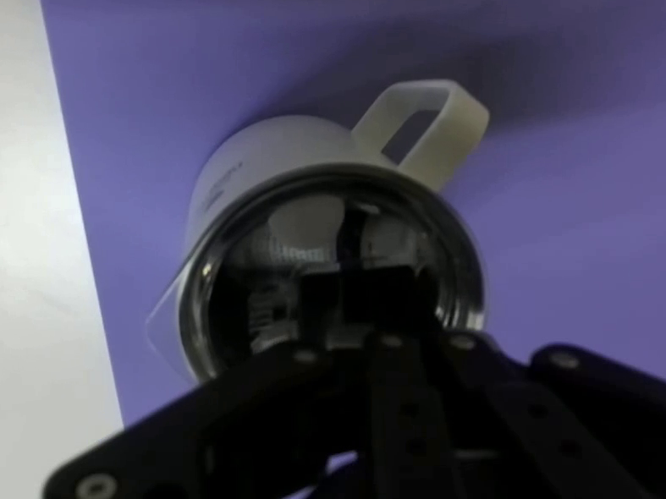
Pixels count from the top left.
- Tell me if the spot at (359, 263) is beyond 0.37 metres from the camera. Yes or no?
- No.
- Tell me the distance between the camera and the spot at (473, 59). Report lengths in m. Tell me briefly.
- The depth of the spot at (473, 59) is 0.257 metres.
- Is the spot at (327, 497) in front of the dark strip at (350, 235), as seen from the camera? Yes or no?
- Yes.
- Hey, which is nearer the camera, the spot at (110, 126) or the spot at (120, 400)? Use a full sentence.
- Of the spot at (110, 126) and the spot at (120, 400), the camera is closer to the spot at (110, 126).
